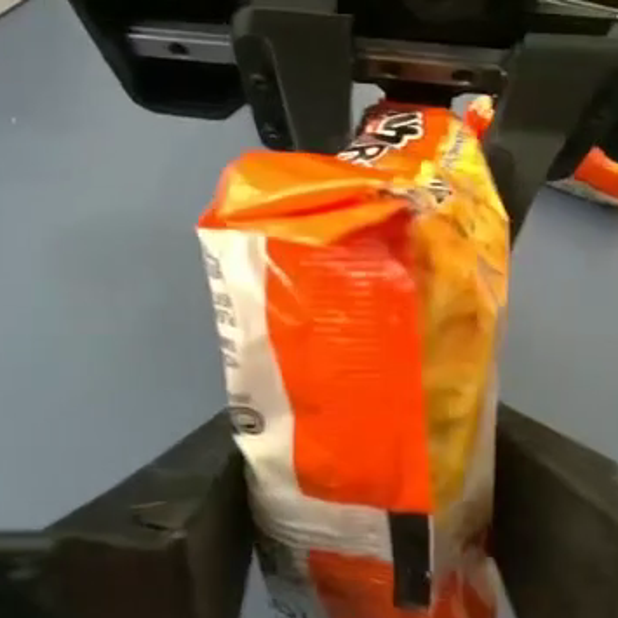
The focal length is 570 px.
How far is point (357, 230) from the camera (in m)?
0.06
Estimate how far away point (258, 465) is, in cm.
7.9
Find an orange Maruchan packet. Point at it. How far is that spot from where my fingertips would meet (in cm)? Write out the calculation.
Where the fingertips would meet: pixel (367, 417), depth ≈ 11.0 cm
Orange Maruchan packet: pixel (354, 237), depth ≈ 6.4 cm
Forward = object depth − fingertip depth = 6.4 − 11.0 = -4.6 cm
Right of the fingertips ≈ -0.6 cm
Down from the fingertips ≈ -2.8 cm
Distance = √(forward² + right² + down²) = √((-4.6)² + (-0.6)² + (-2.8)²) = 5.4 cm
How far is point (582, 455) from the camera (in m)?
0.08
